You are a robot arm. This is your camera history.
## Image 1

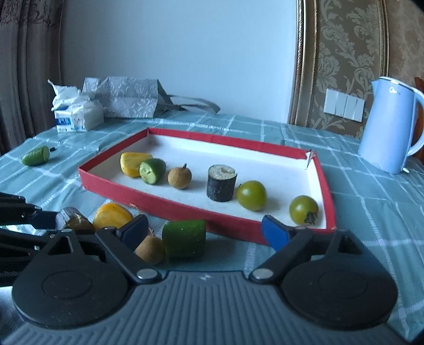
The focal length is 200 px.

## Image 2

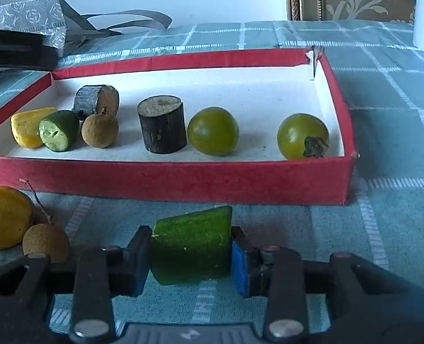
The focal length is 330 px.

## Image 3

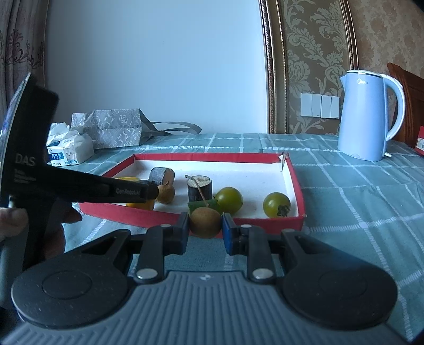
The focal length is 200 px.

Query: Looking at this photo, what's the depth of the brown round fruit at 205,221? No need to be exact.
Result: 13 centimetres
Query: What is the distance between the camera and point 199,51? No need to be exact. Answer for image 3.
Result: 70 centimetres
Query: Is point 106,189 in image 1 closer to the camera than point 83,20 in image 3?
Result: Yep
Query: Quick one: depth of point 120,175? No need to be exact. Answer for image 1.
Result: 28 centimetres
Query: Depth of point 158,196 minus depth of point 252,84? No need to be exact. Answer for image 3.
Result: -44 centimetres
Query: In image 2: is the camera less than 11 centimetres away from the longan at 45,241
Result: Nope
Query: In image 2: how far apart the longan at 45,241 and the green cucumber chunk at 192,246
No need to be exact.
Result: 9 centimetres
